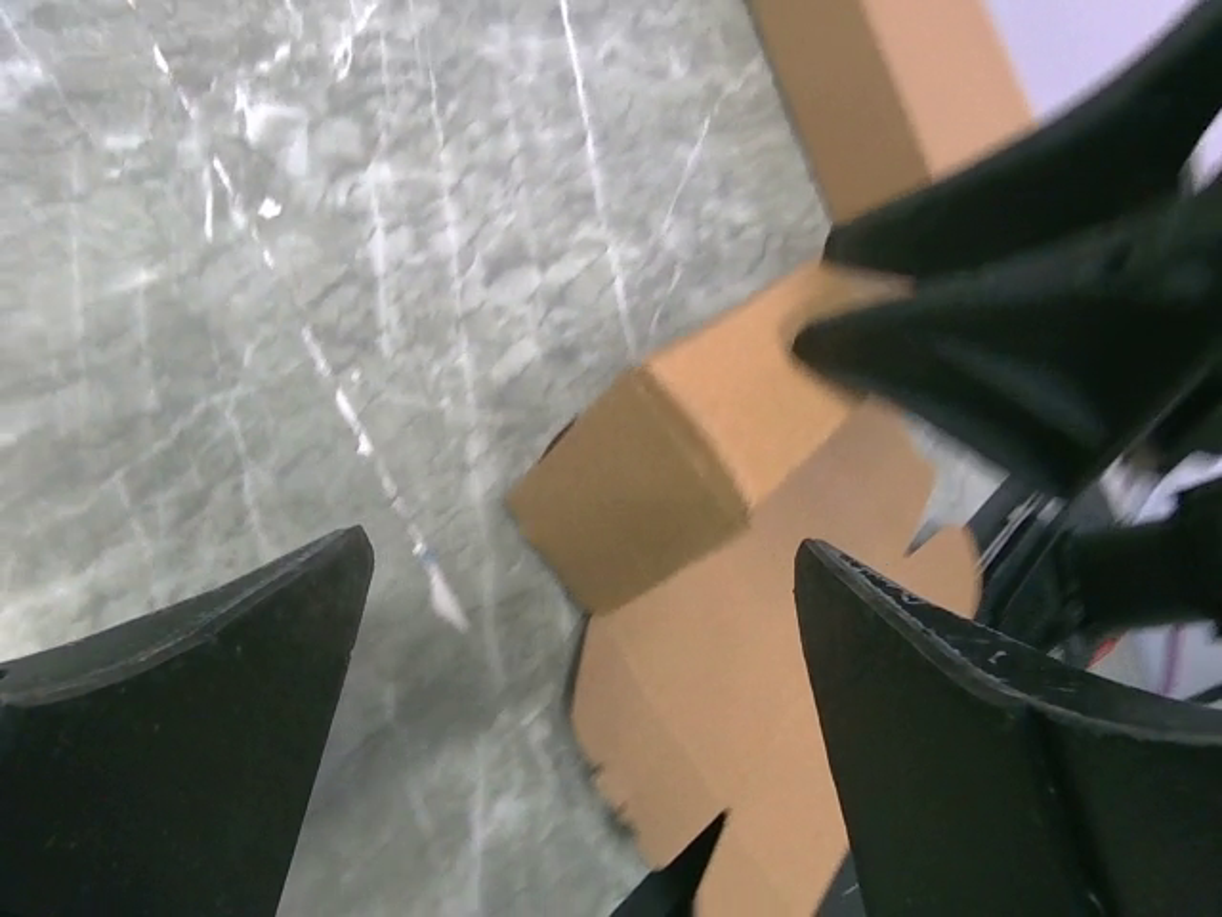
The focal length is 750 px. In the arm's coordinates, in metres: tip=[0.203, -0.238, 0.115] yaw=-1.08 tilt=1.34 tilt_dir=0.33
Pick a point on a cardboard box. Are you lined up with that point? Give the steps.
Cardboard box: at (902, 90)
Going straight down, the gripper lands at: (396, 628)
Offset right in the picture ≈ 0.209 m
Offset up in the picture ≈ 0.299 m
Picture right, in the arm's axes = (cos(yaw), sin(yaw)) = (cos(-1.08), sin(-1.08)) = (0.471, -0.882)
Picture up, in the arm's axes = (-sin(yaw), cos(yaw)) = (0.882, 0.471)
Move = offset right × picture right + offset up × picture up = 0.209 × (0.471, -0.882) + 0.299 × (0.882, 0.471) = (0.362, -0.044) m
New position = tip + move = (0.203, -0.238) + (0.362, -0.044) = (0.565, -0.282) m
Distance to move = √(0.362² + (-0.044)²) = 0.365 m
Lined up (within 0.02 m)? 0.365 ≥ 0.02, so no
